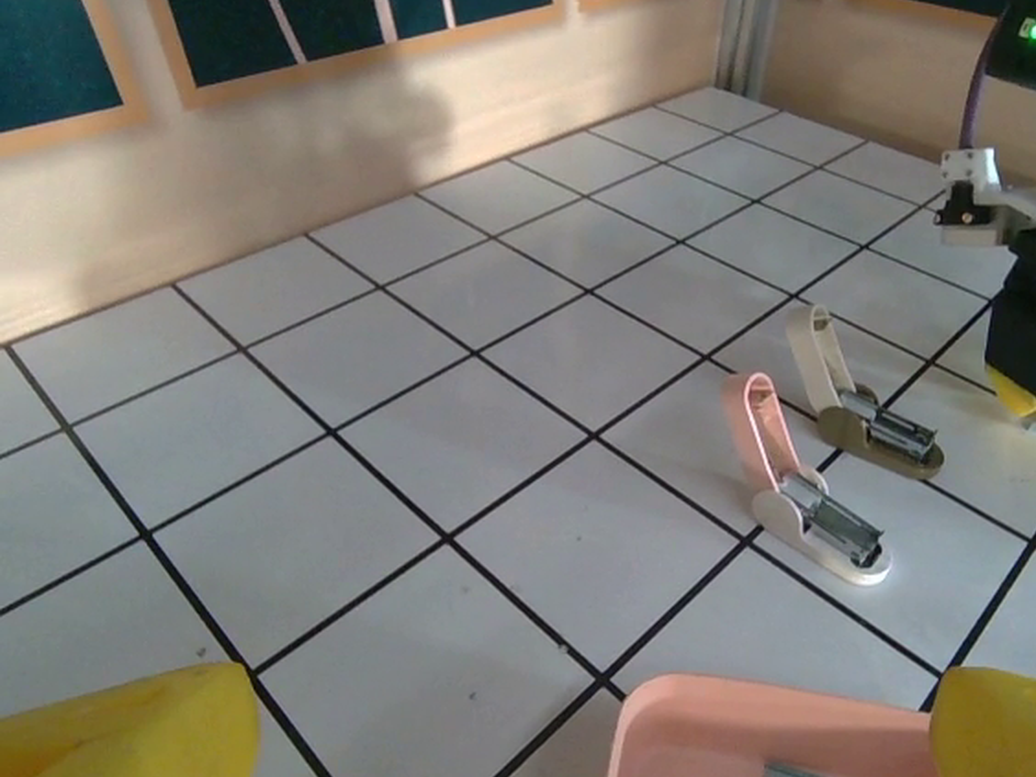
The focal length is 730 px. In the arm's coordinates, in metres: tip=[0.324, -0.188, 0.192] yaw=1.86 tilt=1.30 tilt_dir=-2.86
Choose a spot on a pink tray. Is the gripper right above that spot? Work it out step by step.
Pink tray: pixel (708, 776)
Spot straight below the gripper: below the picture
Gap right in the picture: about 0.048 m
Gap up in the picture: about 0.067 m
Picture right, in the arm's axes = (cos(yaw), sin(yaw)) = (cos(1.86), sin(1.86)) = (-0.285, 0.958)
Picture up, in the arm's axes = (-sin(yaw), cos(yaw)) = (-0.958, -0.285)
Move = gap right * picture right + gap up * picture up = 0.048 * (-0.285, 0.958) + 0.067 * (-0.958, -0.285) = (-0.078, 0.027) m
Target = tip + move = (0.324, -0.188) + (-0.078, 0.027) = (0.246, -0.161) m
Length of the move = sqrt((-0.078)^2 + 0.027^2) = 0.083 m
Lined up (within 0.02 m)? 0.083 >= 0.02, so no
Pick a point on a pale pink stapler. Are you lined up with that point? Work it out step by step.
Pale pink stapler: pixel (809, 509)
Spot straight below the gripper: below the picture
Gap right in the picture: about 0.105 m
Gap up in the picture: about 0.181 m
Picture right, in the arm's axes = (cos(yaw), sin(yaw)) = (cos(1.86), sin(1.86)) = (-0.285, 0.958)
Picture up, in the arm's axes = (-sin(yaw), cos(yaw)) = (-0.958, -0.285)
Move = gap right * picture right + gap up * picture up = 0.105 * (-0.285, 0.958) + 0.181 * (-0.958, -0.285) = (-0.203, 0.049) m
Target = tip + move = (0.324, -0.188) + (-0.203, 0.049) = (0.121, -0.139) m
Length of the move = sqrt((-0.203)^2 + 0.049^2) = 0.209 m
Lined up (within 0.02 m)? 0.209 >= 0.02, so no
